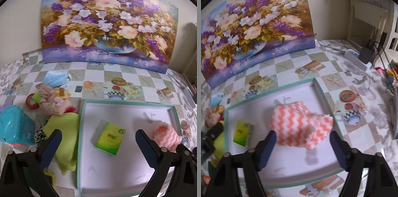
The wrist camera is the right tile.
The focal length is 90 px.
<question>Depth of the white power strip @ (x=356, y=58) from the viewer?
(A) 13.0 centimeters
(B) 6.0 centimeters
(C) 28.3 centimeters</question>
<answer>C</answer>
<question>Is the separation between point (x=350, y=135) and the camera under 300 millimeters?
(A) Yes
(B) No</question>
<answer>A</answer>
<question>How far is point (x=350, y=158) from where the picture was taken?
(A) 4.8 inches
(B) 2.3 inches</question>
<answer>B</answer>
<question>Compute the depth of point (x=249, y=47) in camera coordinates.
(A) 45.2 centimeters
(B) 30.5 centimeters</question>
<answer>B</answer>
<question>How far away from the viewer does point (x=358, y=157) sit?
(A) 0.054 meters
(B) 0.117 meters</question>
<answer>A</answer>
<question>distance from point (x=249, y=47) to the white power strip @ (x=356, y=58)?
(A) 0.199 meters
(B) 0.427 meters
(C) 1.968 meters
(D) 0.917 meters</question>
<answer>B</answer>
